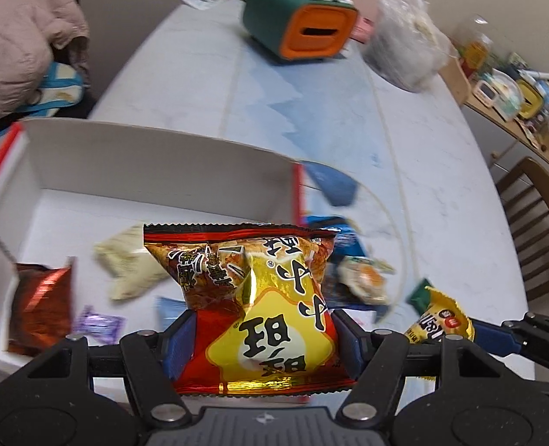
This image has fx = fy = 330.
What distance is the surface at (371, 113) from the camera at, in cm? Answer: Its depth is about 58 cm.
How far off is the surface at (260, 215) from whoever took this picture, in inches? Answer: About 14 in from the camera.
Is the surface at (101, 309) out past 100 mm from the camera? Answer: yes
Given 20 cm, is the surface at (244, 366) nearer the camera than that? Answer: yes
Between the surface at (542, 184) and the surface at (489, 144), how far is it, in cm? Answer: About 24 cm, straight-line.
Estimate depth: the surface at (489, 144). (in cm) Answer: The camera is 88 cm from the surface at (489, 144).
